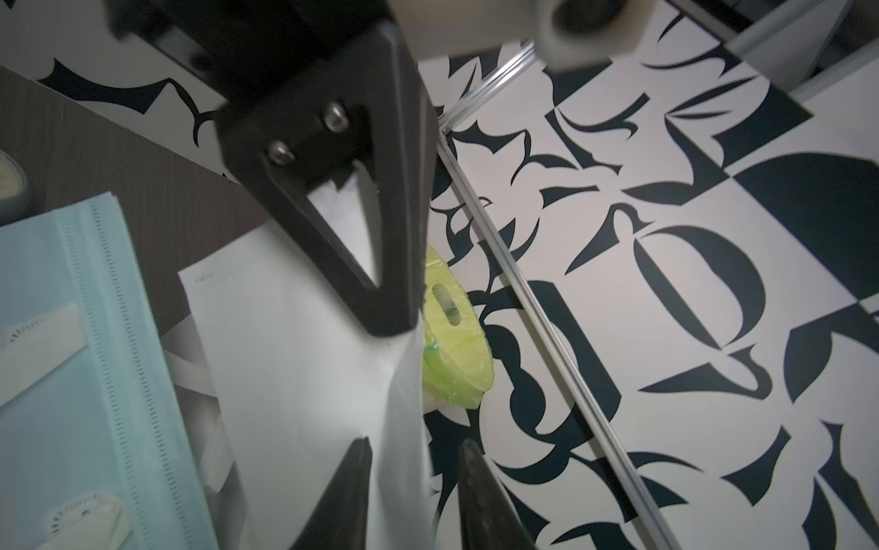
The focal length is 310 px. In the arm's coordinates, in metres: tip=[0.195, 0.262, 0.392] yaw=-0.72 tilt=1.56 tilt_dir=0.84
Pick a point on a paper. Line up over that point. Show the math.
Paper: at (316, 384)
Going straight down, the gripper lands at: (391, 471)
Error right in the picture ~ -0.032 m
Error up in the picture ~ 0.014 m
Picture right, in the arm's axes = (cos(yaw), sin(yaw)) = (cos(-0.72), sin(-0.72)) = (0.752, -0.659)
Picture up, in the arm's axes = (-sin(yaw), cos(yaw)) = (0.659, 0.752)
Move = error right * picture right + error up * picture up = -0.032 * (0.752, -0.659) + 0.014 * (0.659, 0.752) = (-0.015, 0.032) m
Target = tip + move = (0.195, 0.262) + (-0.015, 0.032) = (0.180, 0.294) m
Distance to move = sqrt((-0.015)**2 + 0.032**2) = 0.035 m
Lined up before the move (within 0.02 m)? 0.035 >= 0.02, so no
